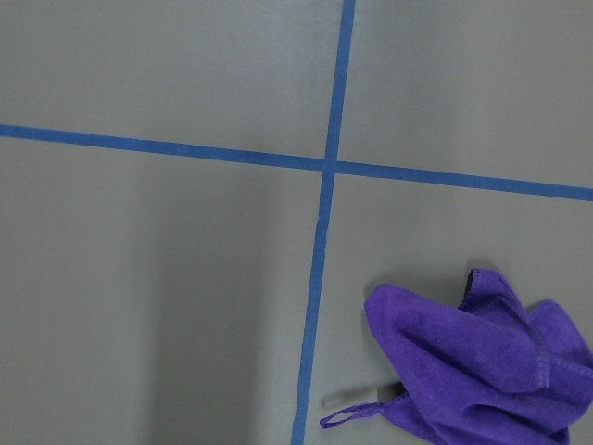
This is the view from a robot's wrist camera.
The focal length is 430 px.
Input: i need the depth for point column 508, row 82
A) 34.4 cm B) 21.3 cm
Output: A
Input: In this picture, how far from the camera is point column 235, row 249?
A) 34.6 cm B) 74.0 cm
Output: A
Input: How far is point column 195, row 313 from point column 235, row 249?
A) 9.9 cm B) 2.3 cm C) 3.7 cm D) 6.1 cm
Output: D
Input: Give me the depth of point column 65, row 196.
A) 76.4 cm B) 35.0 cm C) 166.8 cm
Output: B
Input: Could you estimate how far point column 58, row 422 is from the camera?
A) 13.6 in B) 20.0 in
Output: A
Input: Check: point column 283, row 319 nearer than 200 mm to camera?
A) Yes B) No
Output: B
